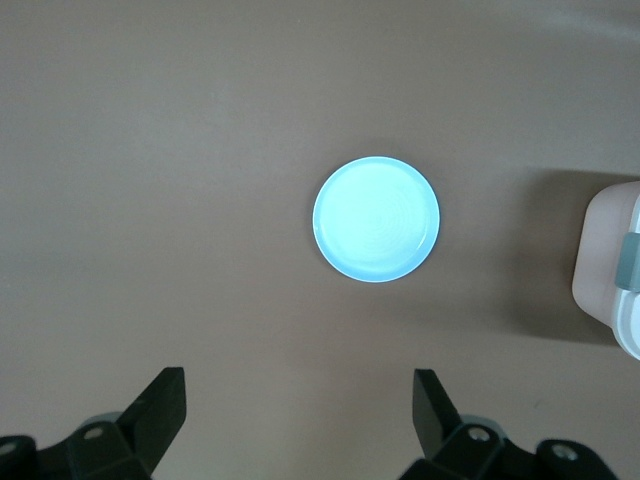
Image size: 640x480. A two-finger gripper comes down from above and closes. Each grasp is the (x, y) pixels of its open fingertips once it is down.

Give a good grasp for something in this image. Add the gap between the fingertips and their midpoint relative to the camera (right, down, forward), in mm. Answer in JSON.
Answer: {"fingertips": [[382, 226], [442, 218]], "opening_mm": 90, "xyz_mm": [134, -33, 584]}

